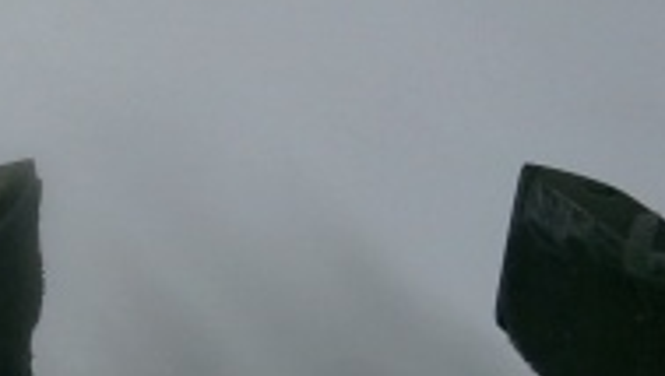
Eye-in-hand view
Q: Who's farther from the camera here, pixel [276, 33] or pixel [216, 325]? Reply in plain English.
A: Pixel [276, 33] is farther.
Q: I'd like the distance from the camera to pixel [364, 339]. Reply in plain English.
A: 20.5 cm or so.
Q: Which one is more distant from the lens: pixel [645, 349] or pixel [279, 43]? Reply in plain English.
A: Pixel [279, 43] is farther.
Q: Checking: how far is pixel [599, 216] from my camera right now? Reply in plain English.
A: About 9.0 cm from the camera.
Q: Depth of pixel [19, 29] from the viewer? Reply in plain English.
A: It's about 24.6 cm away.
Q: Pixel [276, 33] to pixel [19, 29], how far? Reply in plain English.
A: 8.8 cm or so.
